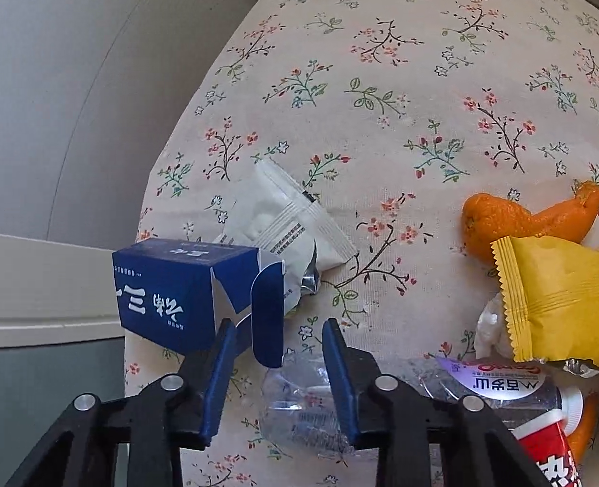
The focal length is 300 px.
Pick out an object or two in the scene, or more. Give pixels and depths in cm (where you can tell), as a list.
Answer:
- clear crushed plastic bottle (309,415)
- white sachet (285,226): 16.9 cm
- yellow wrapper (571,297)
- blue carton (179,295): 14.7 cm
- red noodle cup (562,470)

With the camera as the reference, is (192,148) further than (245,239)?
Yes

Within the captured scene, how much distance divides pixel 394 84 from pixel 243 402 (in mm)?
247

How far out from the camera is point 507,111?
14.9 centimetres

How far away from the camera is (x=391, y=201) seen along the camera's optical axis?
171 mm

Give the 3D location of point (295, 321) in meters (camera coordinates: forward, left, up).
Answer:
(0.181, 0.002, -0.049)

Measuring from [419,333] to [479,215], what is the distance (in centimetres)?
7.4

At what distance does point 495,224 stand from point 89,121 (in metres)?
0.41

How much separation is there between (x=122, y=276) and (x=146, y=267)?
35 mm

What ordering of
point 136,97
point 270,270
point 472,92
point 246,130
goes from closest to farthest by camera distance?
point 270,270
point 472,92
point 246,130
point 136,97

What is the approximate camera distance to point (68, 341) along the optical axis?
0.586ft

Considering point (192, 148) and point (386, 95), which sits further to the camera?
point (192, 148)

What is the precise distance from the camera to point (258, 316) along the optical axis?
13.1 centimetres

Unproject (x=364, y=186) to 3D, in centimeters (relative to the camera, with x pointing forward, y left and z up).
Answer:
(17.8, -4.0, 3.5)

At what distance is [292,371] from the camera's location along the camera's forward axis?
0.14 m

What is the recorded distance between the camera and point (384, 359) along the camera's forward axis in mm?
160

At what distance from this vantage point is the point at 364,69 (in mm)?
186

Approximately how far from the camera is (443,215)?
15.9 centimetres
